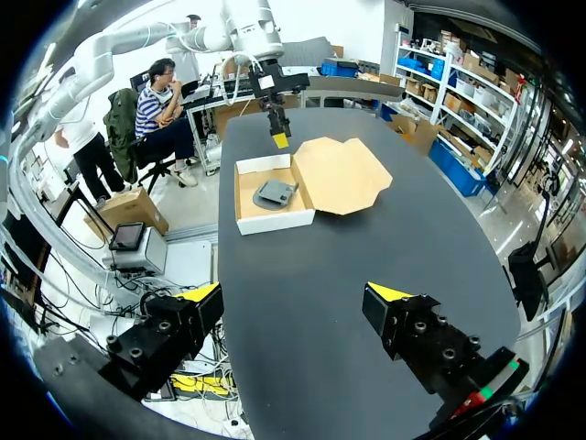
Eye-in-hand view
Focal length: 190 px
<question>distance from camera to the spot at pixel (431, 325)?</question>
<answer>5.6 centimetres</answer>
<question>distance from the spot at pixel (431, 325) to the spot at pixel (435, 170)?</question>
<answer>68.4 centimetres</answer>
<question>Find how much deeper the spot at pixel (180, 208) is than the spot at pixel (298, 244) in this image.</question>
<answer>105.9 centimetres</answer>
<question>Check whether the distance from the camera to the spot at pixel (220, 98) is below 300 centimetres.</question>
<answer>yes</answer>
<question>The spot at pixel (435, 170) closer than the spot at pixel (362, 340)?</question>
<answer>no</answer>
